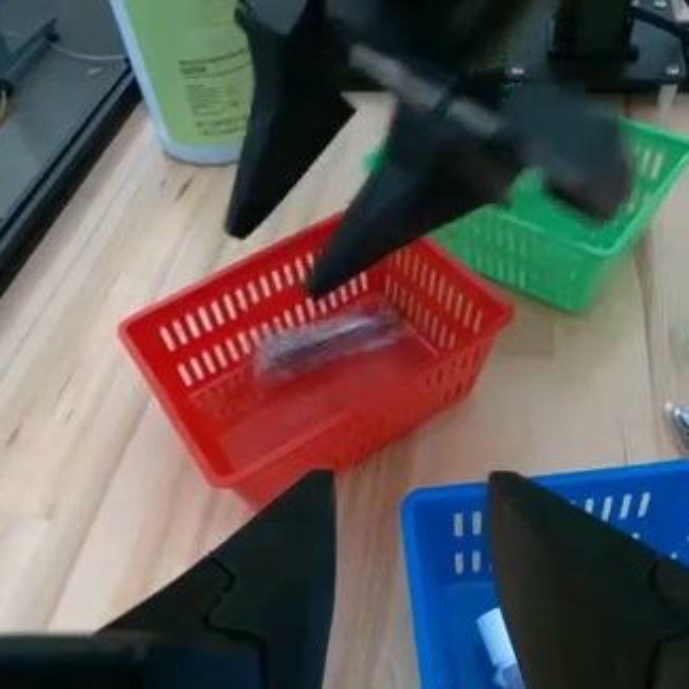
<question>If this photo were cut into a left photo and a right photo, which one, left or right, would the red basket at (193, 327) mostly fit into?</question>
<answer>Left.</answer>
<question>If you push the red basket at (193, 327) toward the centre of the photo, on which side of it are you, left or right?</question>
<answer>Left.</answer>
